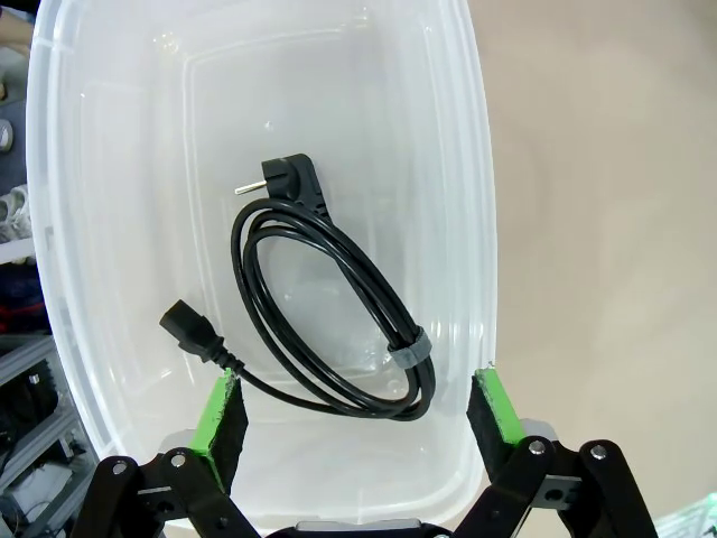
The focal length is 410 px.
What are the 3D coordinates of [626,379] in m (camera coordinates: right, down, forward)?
(0.235, 0.089, 0.293)

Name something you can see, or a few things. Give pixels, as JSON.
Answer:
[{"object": "clear bin", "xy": [476, 192]}]

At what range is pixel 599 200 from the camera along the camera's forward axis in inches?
10.33

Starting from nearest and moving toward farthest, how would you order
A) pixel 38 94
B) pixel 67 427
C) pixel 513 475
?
pixel 513 475, pixel 38 94, pixel 67 427

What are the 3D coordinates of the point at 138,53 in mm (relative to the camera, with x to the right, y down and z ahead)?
(-143, -147, 211)

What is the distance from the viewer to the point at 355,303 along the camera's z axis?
0.914 ft

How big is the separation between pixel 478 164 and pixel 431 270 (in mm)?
133

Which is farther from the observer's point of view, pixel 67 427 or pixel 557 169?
pixel 67 427

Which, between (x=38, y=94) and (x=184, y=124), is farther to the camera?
(x=184, y=124)

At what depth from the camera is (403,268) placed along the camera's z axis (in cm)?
27.4

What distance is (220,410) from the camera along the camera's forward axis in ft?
0.388

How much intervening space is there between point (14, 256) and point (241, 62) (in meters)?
1.265

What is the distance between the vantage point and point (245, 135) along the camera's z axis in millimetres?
254

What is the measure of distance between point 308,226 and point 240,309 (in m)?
0.103

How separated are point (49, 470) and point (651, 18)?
1951mm

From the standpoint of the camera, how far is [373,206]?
265mm

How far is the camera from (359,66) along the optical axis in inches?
9.57

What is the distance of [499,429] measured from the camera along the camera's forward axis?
10.7cm
